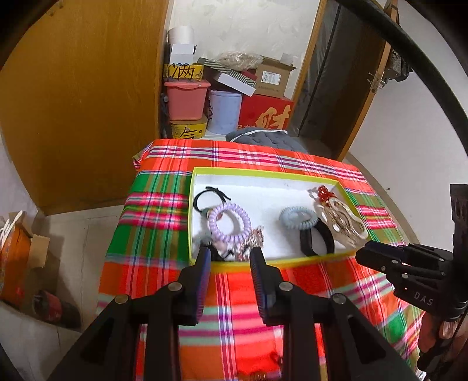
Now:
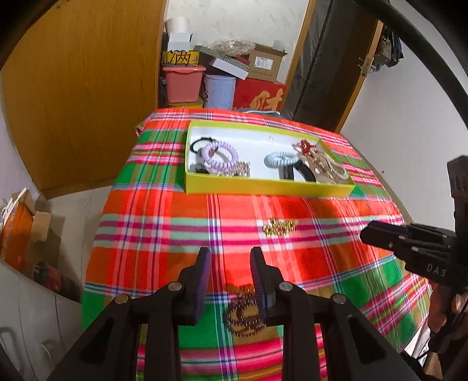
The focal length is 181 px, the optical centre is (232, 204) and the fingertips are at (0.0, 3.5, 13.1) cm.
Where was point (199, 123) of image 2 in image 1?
[204, 169]
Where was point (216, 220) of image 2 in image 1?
[227, 307]
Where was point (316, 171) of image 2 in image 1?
[334, 228]
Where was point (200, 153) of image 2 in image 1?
[205, 216]
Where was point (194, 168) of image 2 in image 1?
[199, 242]
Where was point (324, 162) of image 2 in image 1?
[343, 219]
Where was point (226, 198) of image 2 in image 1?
[236, 278]
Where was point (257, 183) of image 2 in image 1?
[272, 264]
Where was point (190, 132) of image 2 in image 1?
[194, 181]
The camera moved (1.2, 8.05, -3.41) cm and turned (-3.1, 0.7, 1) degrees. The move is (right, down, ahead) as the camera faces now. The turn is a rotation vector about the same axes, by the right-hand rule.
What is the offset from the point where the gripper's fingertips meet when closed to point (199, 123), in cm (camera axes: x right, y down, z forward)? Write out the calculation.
In image 1: (204, 169)
Lens distortion: too large to triangulate
Depth by eye ≈ 29.8 cm
Right of the camera ≈ -5.8 cm
Down from the camera ≈ -14.6 cm
From the fingertips = (right, down, depth) - fingertips = (-5.8, -14.6, 29.8) - (0.0, 3.5, 13.1) = (-5.8, -18.1, 16.7) cm
Between the fingers? no
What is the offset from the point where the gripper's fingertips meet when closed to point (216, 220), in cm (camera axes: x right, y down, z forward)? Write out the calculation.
In image 1: (227, 307)
Lens distortion: too large to triangulate
Depth by eye ≈ 20.8 cm
Right of the camera = (x - centre x) * depth / focal length = (216 - 232) * 20.8 / 181 = -1.8 cm
Down from the camera = (y - centre y) * depth / focal length = (220 - 204) * 20.8 / 181 = 1.8 cm
From the fingertips = (right, down, depth) - fingertips = (-1.8, 1.8, 20.8) - (0.0, 3.5, 13.1) = (-1.8, -1.7, 7.7) cm
Between the fingers? no
